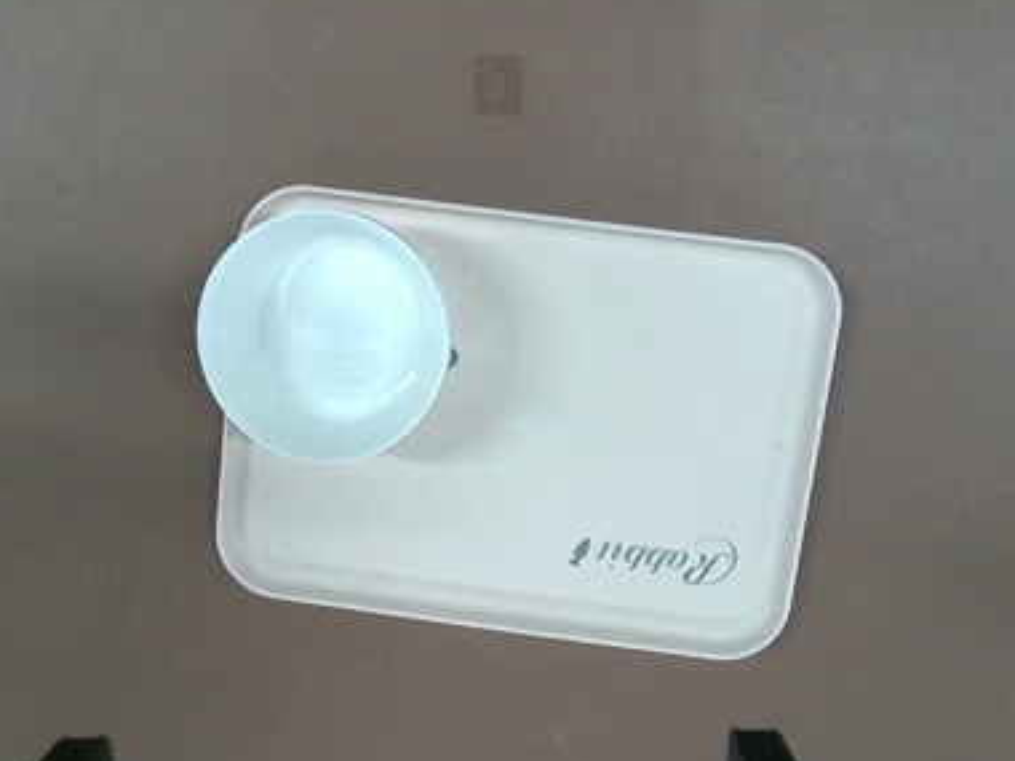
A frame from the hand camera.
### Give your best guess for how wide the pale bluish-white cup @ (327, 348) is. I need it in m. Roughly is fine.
Around 0.12 meters, I'd say.

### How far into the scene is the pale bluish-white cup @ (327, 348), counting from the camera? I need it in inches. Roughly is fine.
The pale bluish-white cup @ (327, 348) sits about 21 inches away.

